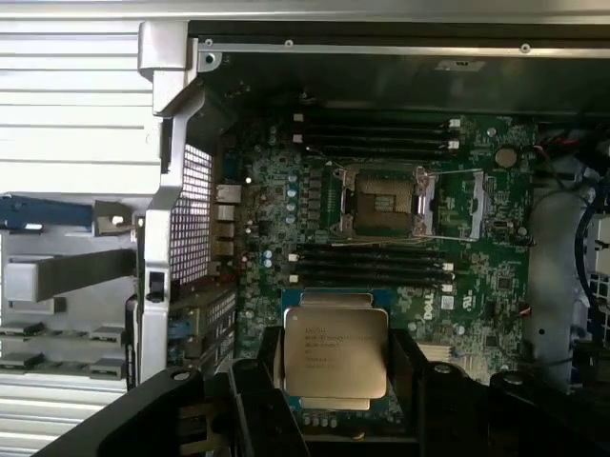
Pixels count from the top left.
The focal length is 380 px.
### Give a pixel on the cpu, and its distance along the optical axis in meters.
335,351, 0.136m

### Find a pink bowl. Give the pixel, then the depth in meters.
I don't see a pink bowl.

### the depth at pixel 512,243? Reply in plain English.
The distance from the camera to pixel 512,243 is 0.365m.

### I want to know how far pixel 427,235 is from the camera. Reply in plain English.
The camera is separated from pixel 427,235 by 0.364m.

